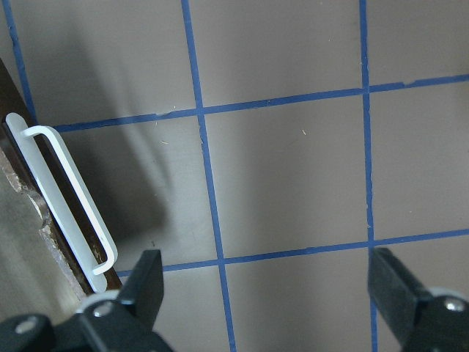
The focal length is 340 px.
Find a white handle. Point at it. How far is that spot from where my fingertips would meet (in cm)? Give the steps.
Where the fingertips would meet: at (265, 258), depth ≈ 15.9 cm
White handle: at (23, 133), depth ≈ 33.7 cm
Ahead = object depth − fingertip depth = 33.7 − 15.9 = 17.8 cm
Right of the fingertips ≈ -22.5 cm
Down from the fingertips ≈ -7.9 cm
Straight-line distance = √(ahead² + right² + down²) = √(17.8² + (-22.5)² + (-7.9)²) = 29.8 cm
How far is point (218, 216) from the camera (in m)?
0.52
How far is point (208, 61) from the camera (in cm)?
47.0
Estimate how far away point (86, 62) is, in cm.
46.8
